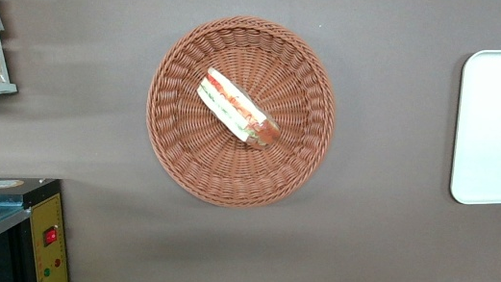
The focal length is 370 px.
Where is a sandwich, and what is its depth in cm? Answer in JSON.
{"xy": [237, 109], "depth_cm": 53.0}
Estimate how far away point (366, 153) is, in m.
0.654
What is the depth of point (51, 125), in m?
0.628
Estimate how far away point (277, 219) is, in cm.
67.4
